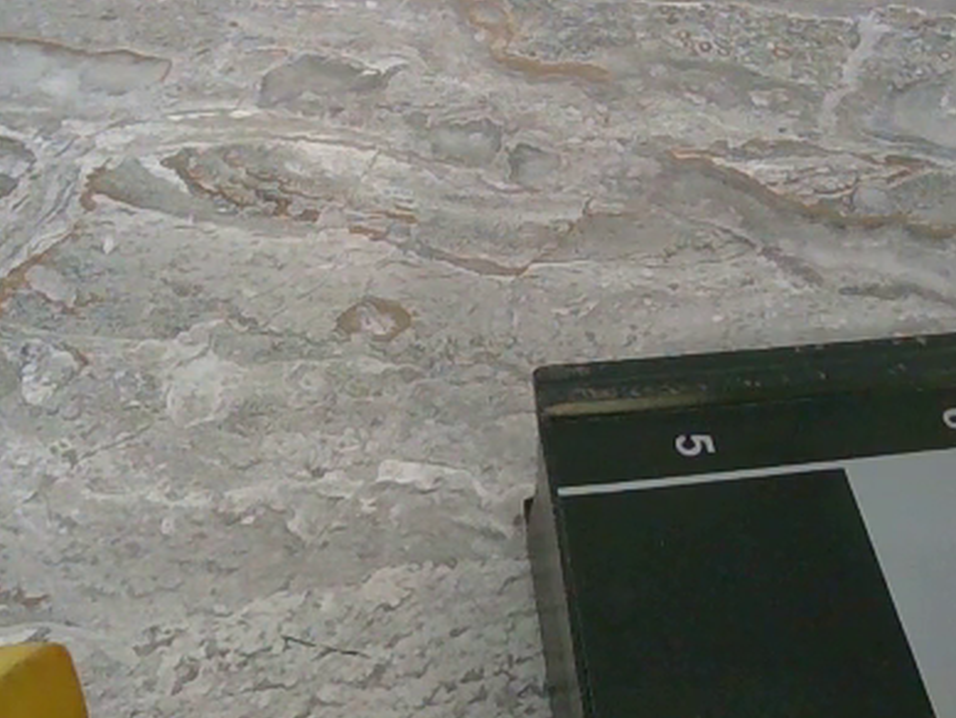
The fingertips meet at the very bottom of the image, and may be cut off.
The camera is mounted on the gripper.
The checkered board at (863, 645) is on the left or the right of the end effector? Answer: right
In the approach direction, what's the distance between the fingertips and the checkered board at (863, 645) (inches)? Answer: 0.8
